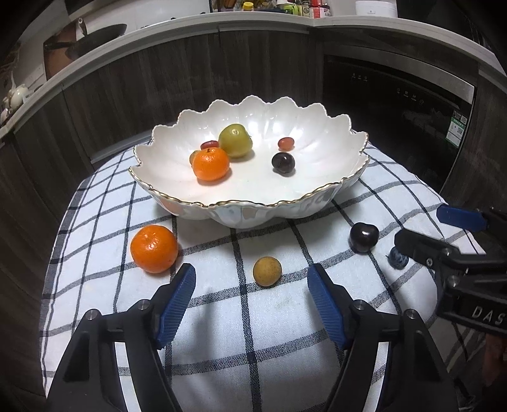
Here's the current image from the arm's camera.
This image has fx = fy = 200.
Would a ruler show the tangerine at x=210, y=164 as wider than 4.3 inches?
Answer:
no
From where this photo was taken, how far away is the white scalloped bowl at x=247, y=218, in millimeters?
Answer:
134 millimeters or so.
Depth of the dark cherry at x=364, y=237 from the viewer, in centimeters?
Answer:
Depth: 14.8 centimeters.
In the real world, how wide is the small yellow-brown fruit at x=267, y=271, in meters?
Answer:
Best guess: 0.022 meters.
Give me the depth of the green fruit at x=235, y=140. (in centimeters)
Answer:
Estimated at 24.2 centimeters.
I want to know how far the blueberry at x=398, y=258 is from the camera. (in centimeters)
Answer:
13.3 centimeters, roughly.
